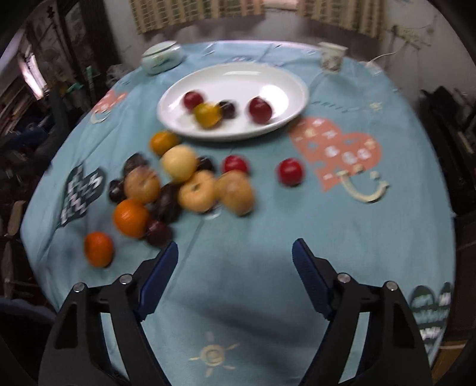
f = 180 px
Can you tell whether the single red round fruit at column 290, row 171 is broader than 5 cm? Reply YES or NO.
NO
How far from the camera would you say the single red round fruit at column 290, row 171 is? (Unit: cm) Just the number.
19.5
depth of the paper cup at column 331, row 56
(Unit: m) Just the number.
0.310
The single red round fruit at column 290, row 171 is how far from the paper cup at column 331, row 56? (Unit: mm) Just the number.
379
